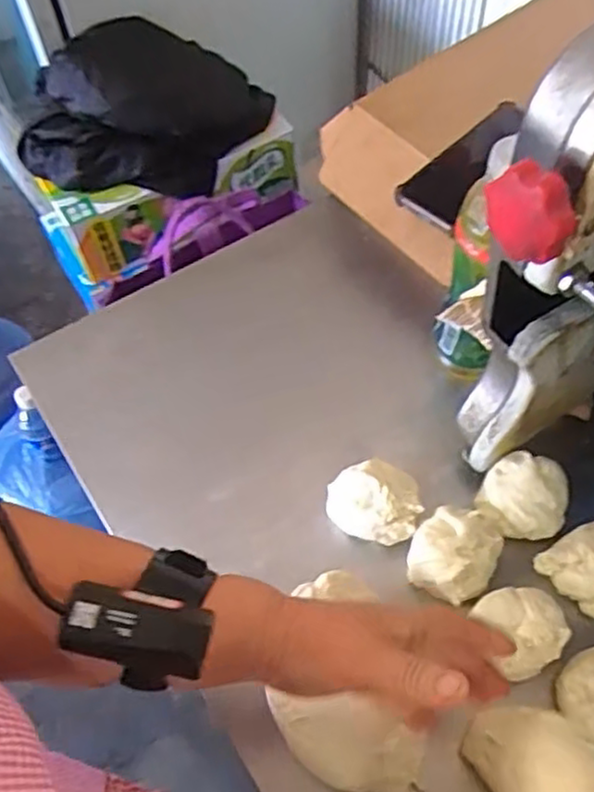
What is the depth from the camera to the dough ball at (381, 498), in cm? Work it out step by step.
Edges: (325, 506), (424, 507)
True size parallel to the image plane ≈ 8.0 cm
Apparent size = sqrt((424 - 325)^2 + (507 - 506)^2) = 99 px
Focal length ≈ 710 px
Depth = focal length * true size / apparent size = 710 * 8.0 / 99 = 57.4 cm
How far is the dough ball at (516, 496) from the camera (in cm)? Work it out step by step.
Edges: (475, 498), (569, 498)
True size parallel to the image plane ≈ 7.6 cm
Apparent size = 569 - 475 = 94 px
Depth = focal length * true size / apparent size = 710 * 7.6 / 94 = 57.4 cm
